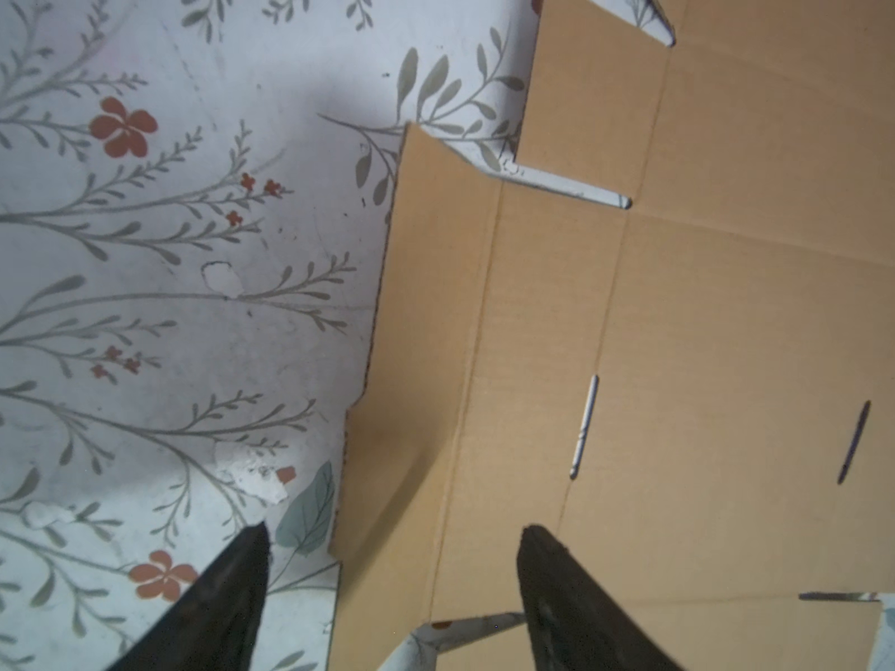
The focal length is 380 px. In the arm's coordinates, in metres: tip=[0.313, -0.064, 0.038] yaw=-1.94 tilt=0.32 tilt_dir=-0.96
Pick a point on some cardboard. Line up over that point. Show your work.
Cardboard: pixel (744, 303)
Going straight down, the gripper lands at: (383, 477)
Offset right in the image ≈ 0.130 m
Offset up in the image ≈ 0.051 m
Image right, in the arm's axes = (cos(yaw), sin(yaw)) = (cos(-1.94), sin(-1.94)) = (-0.361, -0.933)
Image up, in the arm's axes = (-sin(yaw), cos(yaw)) = (0.933, -0.361)
Move = offset right × image right + offset up × image up = 0.130 × (-0.361, -0.933) + 0.051 × (0.933, -0.361) = (0.001, -0.140) m
New position = tip + move = (0.313, -0.064) + (0.001, -0.140) = (0.314, -0.204) m
Distance to move = √(0.001² + (-0.140)²) = 0.140 m
Lined up before moving (within 0.02 m)? 0.140 ≥ 0.02, so no
